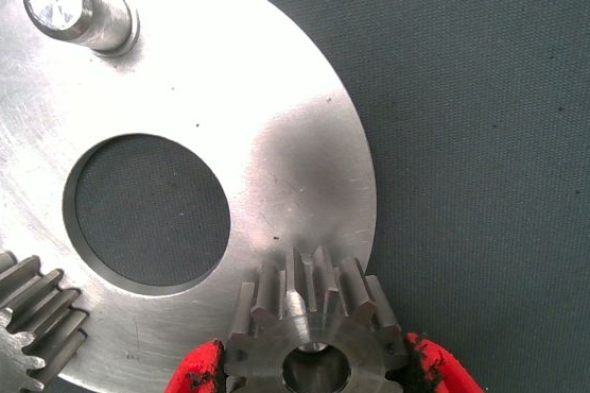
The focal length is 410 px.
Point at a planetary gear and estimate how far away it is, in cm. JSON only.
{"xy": [312, 358], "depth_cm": 10.0}
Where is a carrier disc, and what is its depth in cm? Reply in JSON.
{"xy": [285, 131], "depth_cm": 11.2}
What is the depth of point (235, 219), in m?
0.122
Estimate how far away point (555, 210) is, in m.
0.126
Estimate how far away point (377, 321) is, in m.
0.088
